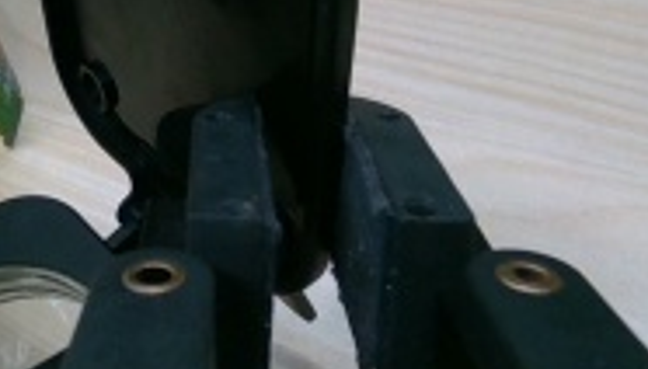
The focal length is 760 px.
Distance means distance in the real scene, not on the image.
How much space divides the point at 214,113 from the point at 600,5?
221 mm

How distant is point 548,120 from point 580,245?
0.151 ft

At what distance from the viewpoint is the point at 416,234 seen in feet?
0.254

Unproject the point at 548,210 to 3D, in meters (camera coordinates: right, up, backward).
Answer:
(0.065, -0.007, -0.233)

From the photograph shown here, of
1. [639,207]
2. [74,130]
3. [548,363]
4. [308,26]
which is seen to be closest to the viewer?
[548,363]

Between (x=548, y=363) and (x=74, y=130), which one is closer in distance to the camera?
(x=548, y=363)

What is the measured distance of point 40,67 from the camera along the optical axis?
297 millimetres

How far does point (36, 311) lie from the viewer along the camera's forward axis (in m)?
0.139

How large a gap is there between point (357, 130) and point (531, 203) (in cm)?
15.1

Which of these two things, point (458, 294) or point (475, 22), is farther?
point (475, 22)

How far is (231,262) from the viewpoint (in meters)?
0.075

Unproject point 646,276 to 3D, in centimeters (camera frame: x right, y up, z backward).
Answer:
(8.6, -2.4, -21.9)

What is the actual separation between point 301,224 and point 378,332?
0.084ft

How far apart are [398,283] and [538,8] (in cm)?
22.7

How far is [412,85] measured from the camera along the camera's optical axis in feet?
0.878

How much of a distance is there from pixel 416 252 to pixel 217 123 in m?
0.031

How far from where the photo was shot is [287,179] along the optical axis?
0.103 metres

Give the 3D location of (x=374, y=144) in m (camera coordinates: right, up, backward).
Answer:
(0.006, 0.005, -0.092)

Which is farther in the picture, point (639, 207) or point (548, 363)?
point (639, 207)

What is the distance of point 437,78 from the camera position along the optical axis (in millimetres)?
269

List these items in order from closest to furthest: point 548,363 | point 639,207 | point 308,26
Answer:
point 548,363
point 308,26
point 639,207

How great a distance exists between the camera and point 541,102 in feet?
0.841

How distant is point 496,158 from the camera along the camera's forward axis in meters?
0.246
